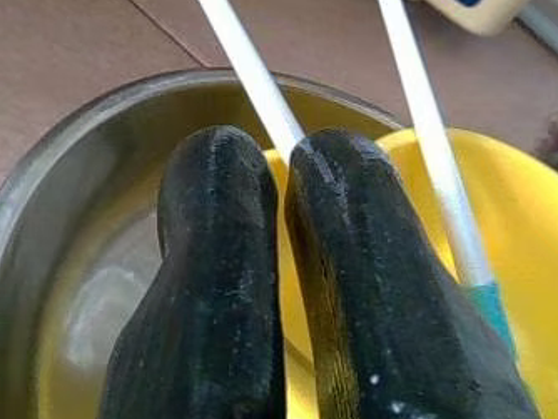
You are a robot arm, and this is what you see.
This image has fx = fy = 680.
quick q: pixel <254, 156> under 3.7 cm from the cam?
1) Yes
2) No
2)
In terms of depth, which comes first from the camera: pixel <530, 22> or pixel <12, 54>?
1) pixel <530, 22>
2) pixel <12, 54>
2)
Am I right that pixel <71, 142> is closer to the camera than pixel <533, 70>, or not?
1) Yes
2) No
1)
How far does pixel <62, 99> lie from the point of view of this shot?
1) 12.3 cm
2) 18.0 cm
2)
